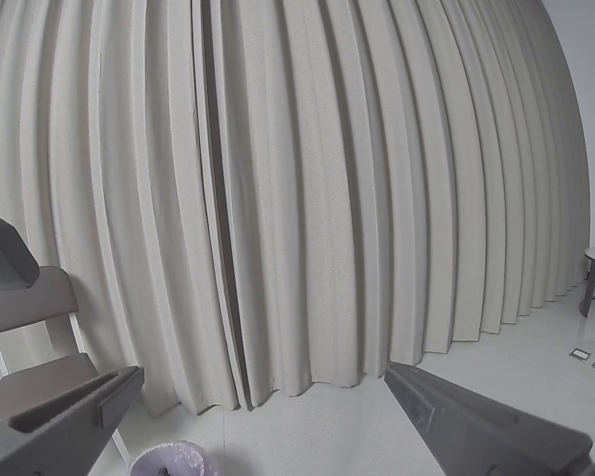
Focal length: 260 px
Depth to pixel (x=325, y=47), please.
94 centimeters
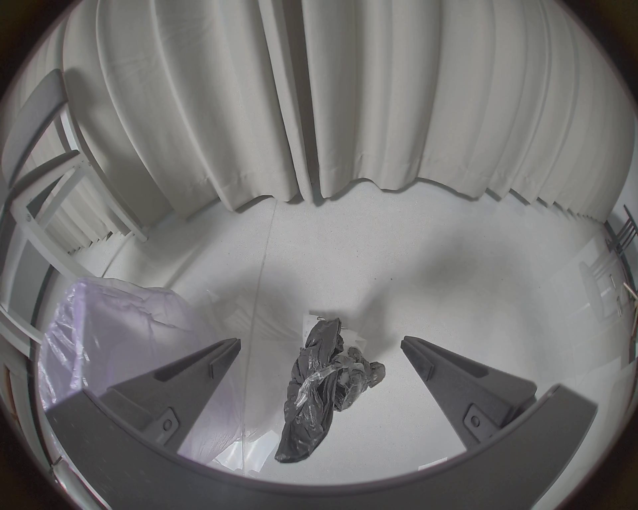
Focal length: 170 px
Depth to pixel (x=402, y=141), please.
32 centimeters
